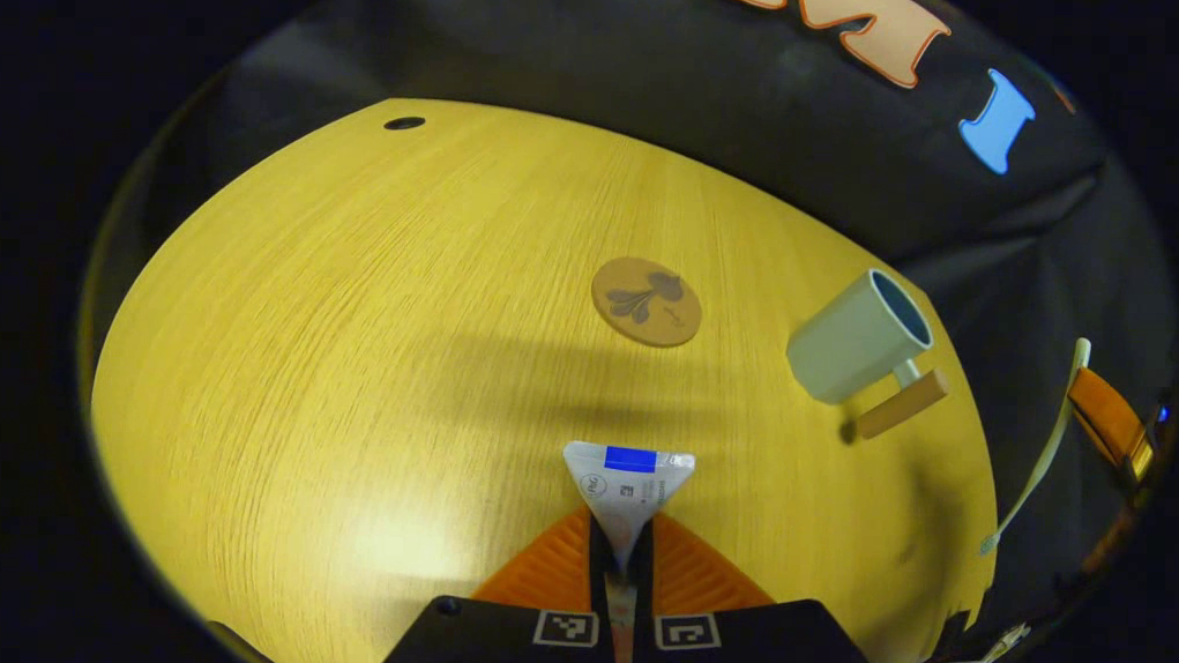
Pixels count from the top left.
With two side-by-side cameras at this spot, which would have the bigger pixel offset between views: the cup at <863, 340> or the white toothpaste tube at <626, 478>?
A. the white toothpaste tube B. the cup
Answer:
A. the white toothpaste tube
Suppose the frame gets spun around a half turn. Would the cup at <863, 340> then be to the right or left of the white toothpaste tube at <626, 478>?
A. right B. left
Answer:
B. left
Which way in the image should the cup at <863, 340> be dragged so it ends up nearer the white toothpaste tube at <626, 478>, right or left?
A. left B. right
Answer:
A. left
